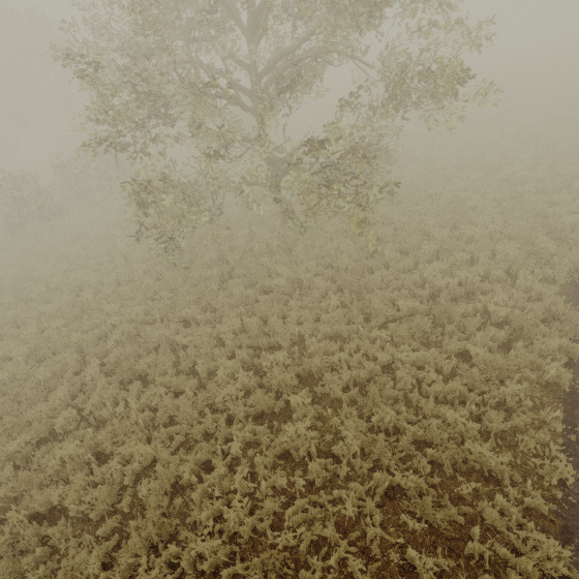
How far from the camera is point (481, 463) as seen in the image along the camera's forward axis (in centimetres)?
572

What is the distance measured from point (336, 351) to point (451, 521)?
3.89 meters

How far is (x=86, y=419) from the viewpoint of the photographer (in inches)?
315

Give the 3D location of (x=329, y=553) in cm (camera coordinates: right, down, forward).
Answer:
(62, 414, 522)

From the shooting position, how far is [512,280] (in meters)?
9.10

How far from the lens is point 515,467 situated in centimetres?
573

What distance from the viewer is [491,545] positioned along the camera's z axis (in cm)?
500

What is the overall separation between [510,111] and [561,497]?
22.3 m

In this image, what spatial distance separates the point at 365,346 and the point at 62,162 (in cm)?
2117

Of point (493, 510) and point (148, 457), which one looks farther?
point (148, 457)

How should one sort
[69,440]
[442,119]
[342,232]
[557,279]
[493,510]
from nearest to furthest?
[493,510] → [69,440] → [557,279] → [342,232] → [442,119]

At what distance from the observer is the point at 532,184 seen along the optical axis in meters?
12.2

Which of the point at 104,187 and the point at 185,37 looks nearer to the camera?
the point at 185,37

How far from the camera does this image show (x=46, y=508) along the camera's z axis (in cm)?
637

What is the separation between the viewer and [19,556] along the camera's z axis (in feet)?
18.1

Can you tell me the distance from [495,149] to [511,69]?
20.1m

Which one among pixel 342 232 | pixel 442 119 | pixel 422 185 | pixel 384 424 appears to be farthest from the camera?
pixel 442 119

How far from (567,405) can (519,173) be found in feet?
33.2

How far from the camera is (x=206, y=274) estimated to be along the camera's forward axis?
452 inches

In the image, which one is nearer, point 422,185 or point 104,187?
point 422,185

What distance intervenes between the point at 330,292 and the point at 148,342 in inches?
222

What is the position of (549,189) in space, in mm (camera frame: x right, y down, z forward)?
(9289, -3567, 11987)

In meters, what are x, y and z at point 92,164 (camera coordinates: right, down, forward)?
(-11.23, -7.10, 18.60)
